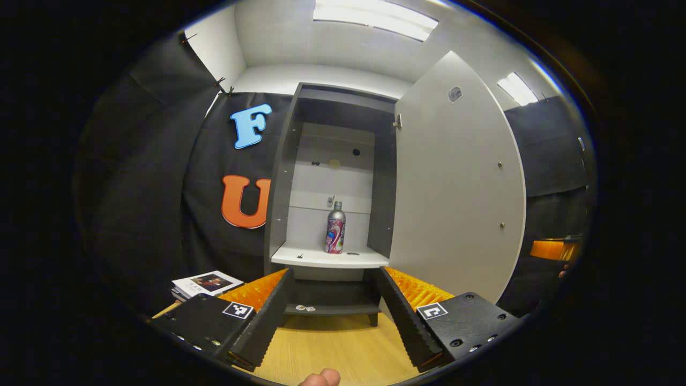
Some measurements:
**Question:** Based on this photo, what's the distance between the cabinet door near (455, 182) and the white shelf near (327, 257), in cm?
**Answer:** roughly 39.6 cm

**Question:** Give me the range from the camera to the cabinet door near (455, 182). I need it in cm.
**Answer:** roughly 25.1 cm

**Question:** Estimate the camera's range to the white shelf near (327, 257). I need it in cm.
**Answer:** roughly 46.5 cm

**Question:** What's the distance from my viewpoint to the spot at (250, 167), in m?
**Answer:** roughly 0.816 m

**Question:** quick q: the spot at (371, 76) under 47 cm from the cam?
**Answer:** no

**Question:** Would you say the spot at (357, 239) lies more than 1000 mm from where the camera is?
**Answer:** no

